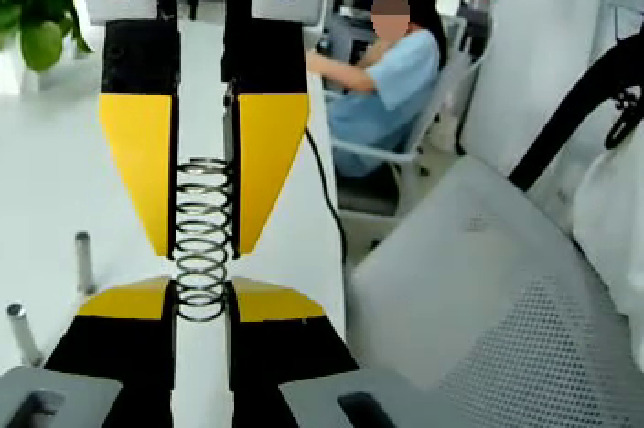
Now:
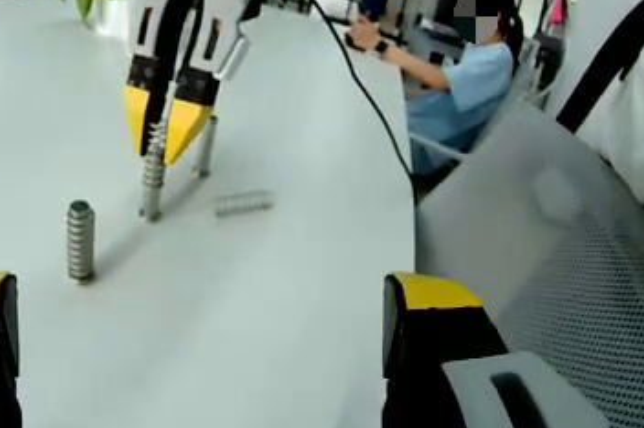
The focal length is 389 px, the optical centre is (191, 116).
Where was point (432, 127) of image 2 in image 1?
[361, 129]
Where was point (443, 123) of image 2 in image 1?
[372, 124]
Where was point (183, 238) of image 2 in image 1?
hidden
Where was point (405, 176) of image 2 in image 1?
[329, 234]
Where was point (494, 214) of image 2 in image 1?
[433, 302]
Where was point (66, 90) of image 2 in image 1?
out of view
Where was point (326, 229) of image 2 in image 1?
hidden
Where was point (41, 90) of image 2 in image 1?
out of view
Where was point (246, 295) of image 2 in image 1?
out of view
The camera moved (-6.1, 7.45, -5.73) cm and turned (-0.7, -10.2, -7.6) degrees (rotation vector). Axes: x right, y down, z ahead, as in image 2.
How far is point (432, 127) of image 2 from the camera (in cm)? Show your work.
Match in image 1: (361, 129)
Lens distortion: too large to triangulate
Depth ~ 103.7 cm
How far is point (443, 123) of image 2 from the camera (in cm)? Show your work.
Match in image 1: (372, 124)
Lens distortion: too large to triangulate
Depth ~ 101.5 cm
